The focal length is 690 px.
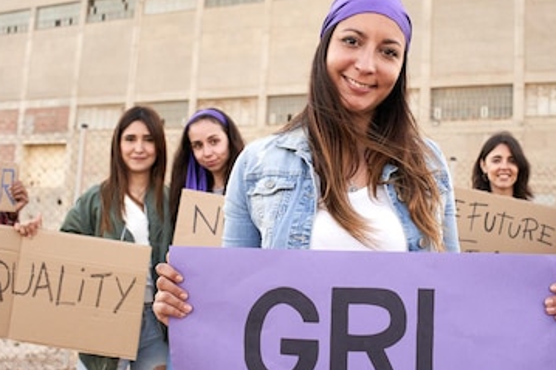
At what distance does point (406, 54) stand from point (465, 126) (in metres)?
26.0

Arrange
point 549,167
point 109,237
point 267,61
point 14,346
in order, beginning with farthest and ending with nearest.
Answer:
point 267,61, point 549,167, point 14,346, point 109,237

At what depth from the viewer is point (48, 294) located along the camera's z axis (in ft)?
10.1

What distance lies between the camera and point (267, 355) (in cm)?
166

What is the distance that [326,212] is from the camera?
5.85ft

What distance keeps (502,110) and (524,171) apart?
23.6 meters

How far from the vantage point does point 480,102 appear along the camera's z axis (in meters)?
26.9

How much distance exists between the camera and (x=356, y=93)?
5.80 feet

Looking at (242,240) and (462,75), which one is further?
(462,75)

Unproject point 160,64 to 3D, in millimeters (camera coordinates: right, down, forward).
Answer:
(-5749, -5935, 33827)

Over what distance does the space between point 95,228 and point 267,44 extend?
28.6 metres

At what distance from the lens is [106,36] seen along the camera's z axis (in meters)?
35.6

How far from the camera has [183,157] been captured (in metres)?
3.75

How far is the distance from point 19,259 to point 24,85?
37066 millimetres

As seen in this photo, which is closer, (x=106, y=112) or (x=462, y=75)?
(x=462, y=75)

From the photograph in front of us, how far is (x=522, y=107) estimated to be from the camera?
2604 cm

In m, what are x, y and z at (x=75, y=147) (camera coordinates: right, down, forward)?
(-9.99, -1.85, 34.45)

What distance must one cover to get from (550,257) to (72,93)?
36.4 m

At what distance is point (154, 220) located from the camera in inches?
131

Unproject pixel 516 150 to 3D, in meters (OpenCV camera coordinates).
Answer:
(1.50, -0.21, 4.23)

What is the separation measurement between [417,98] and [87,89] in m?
17.2

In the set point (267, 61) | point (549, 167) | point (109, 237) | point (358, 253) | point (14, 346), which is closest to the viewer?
point (358, 253)
